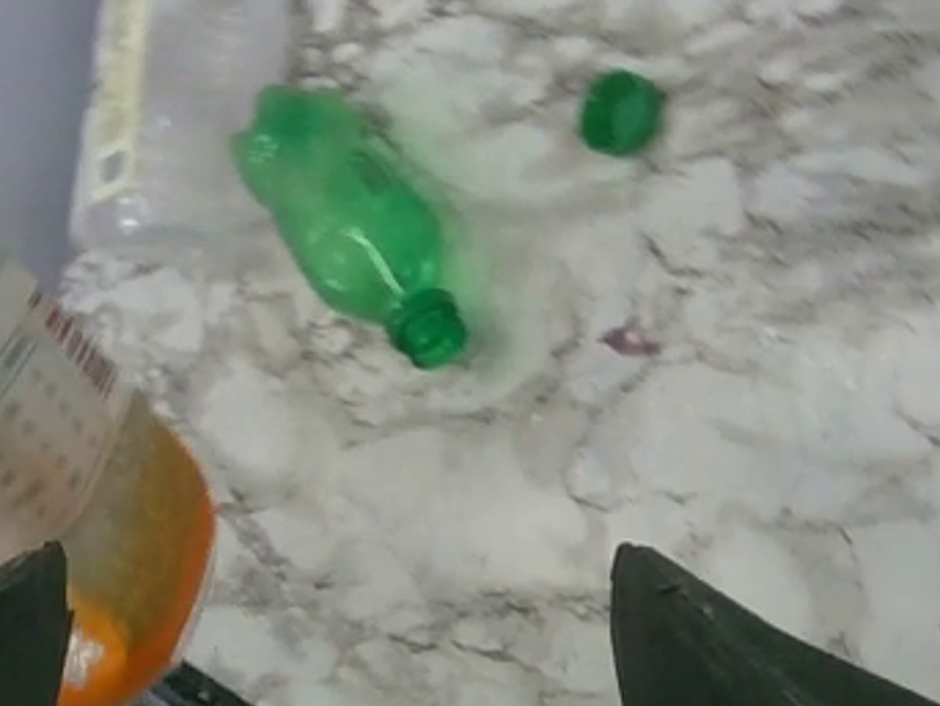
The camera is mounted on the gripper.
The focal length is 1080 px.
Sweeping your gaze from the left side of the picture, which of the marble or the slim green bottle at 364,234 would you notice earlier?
the slim green bottle
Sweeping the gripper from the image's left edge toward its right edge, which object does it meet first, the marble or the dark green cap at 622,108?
the dark green cap
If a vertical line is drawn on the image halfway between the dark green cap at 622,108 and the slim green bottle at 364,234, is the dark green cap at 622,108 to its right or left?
right
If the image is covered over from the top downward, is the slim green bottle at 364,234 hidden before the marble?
yes
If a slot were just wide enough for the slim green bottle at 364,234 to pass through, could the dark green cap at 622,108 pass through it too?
yes
